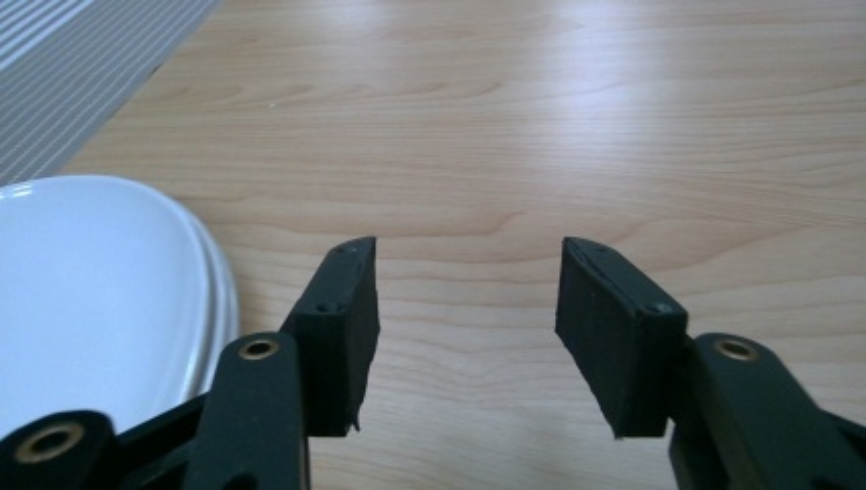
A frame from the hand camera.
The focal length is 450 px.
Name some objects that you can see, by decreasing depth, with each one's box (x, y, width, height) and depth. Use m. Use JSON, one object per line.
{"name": "white plate", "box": [0, 176, 214, 261], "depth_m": 0.184}
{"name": "white plate", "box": [188, 212, 51, 182], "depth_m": 0.156}

